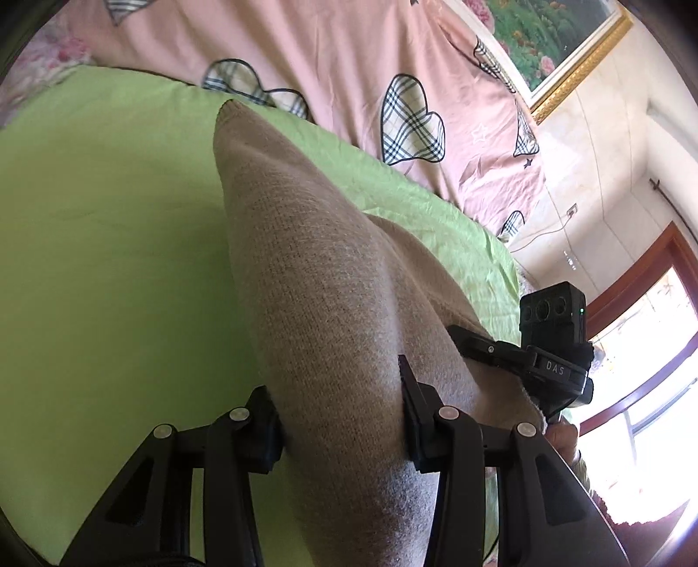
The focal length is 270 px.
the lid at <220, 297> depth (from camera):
lid not visible
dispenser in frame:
no
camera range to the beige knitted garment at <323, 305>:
3 in
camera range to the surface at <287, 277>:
4 in
